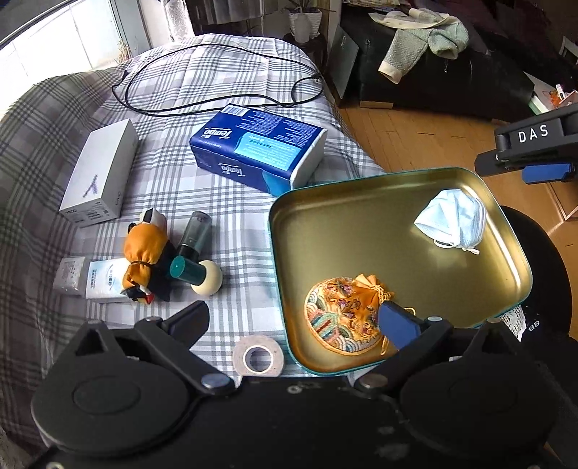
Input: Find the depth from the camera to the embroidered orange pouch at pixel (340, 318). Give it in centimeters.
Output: 22.5
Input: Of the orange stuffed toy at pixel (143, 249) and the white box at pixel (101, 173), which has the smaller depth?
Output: orange stuffed toy
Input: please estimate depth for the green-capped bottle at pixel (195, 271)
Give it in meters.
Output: 0.254
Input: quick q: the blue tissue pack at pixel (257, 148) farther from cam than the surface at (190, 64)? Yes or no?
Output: no
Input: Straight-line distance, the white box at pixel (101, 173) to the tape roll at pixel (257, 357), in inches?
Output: 13.0
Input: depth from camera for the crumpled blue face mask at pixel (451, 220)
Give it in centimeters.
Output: 27.7
